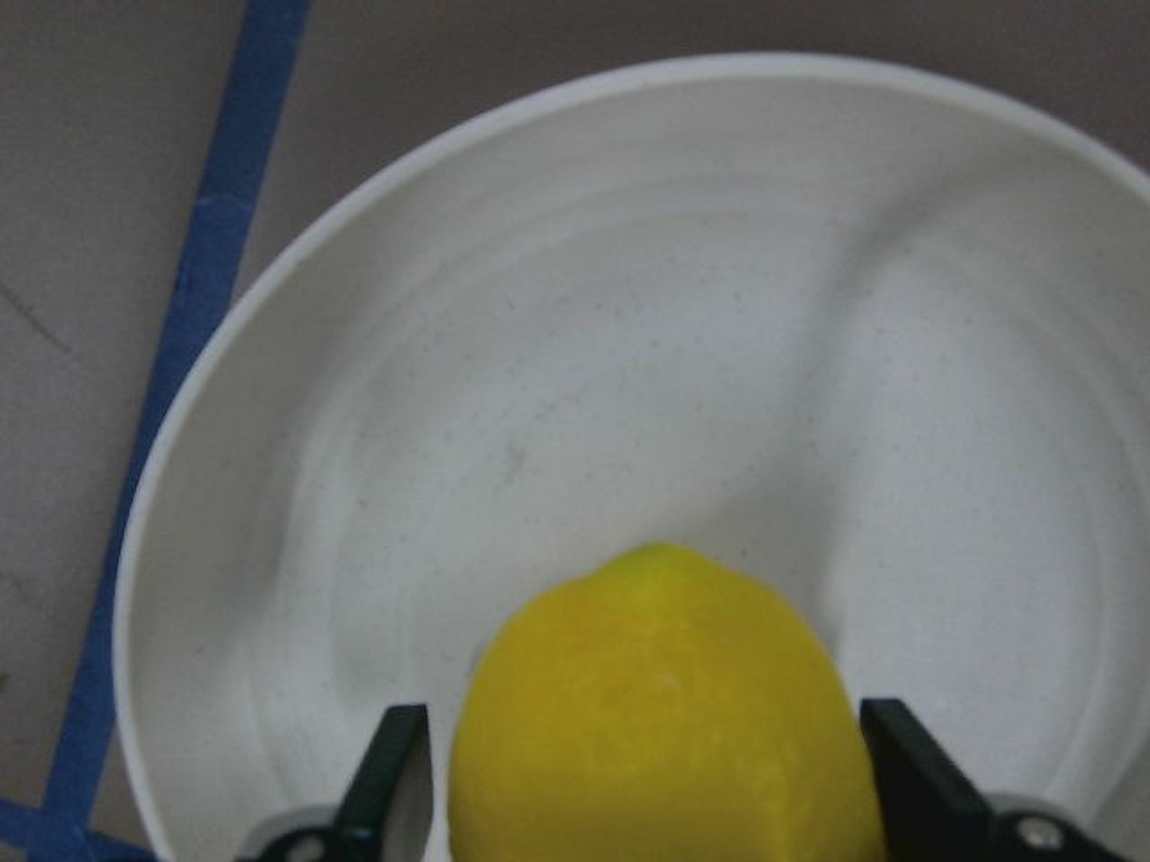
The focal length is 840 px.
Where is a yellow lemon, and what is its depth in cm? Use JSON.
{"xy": [665, 719], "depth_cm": 10.8}
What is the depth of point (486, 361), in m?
0.143
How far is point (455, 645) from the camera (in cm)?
15.6
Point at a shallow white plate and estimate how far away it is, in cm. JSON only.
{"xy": [719, 324], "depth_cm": 14.2}
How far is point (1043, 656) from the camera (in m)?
0.154
